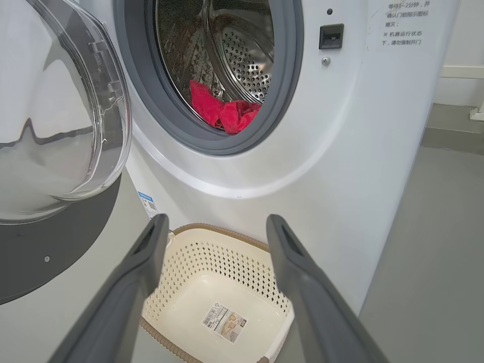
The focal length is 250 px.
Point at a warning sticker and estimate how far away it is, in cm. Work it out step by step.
Position in the image: (224, 320)
Endpoints: (208, 311), (241, 331)
Span in pixels = √((241 - 208)² + (331 - 311)²) = 39 px
Actual span ≈ 7.3 cm
Depth = focal length · actual span / span in pixels = 250 · 7.3 / 39 = 46.8 cm
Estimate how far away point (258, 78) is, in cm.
60.6
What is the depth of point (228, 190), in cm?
45.0
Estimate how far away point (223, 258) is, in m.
0.540
